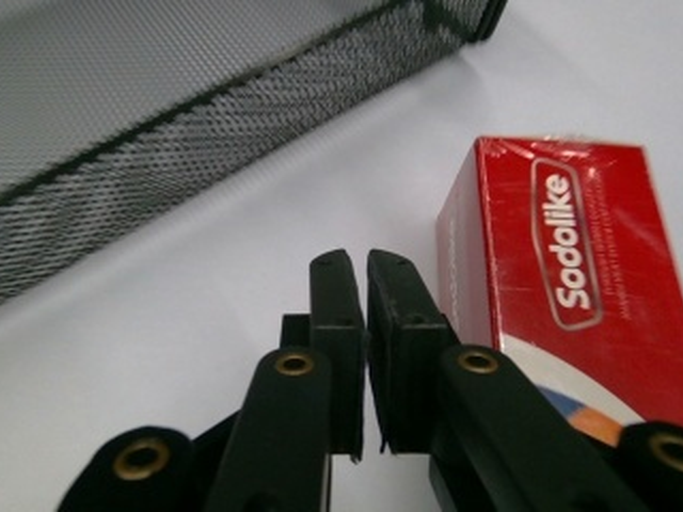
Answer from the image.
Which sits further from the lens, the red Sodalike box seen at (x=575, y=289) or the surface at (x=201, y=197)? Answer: the surface at (x=201, y=197)
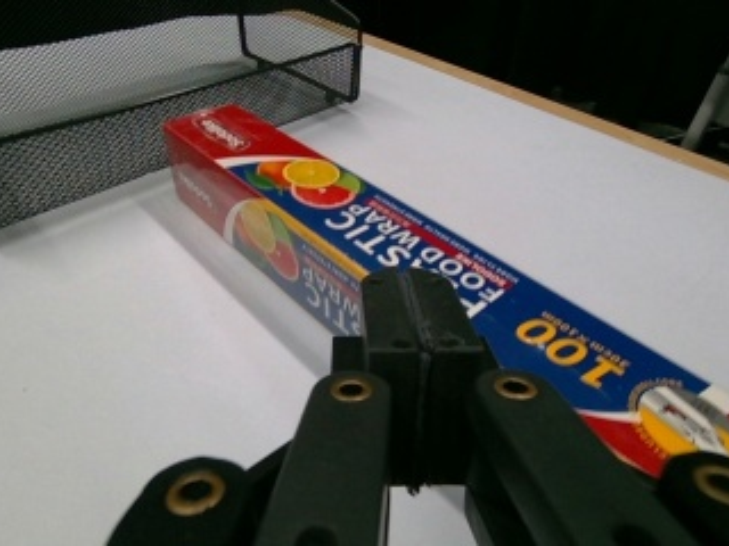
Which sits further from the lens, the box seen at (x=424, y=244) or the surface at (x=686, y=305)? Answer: the surface at (x=686, y=305)
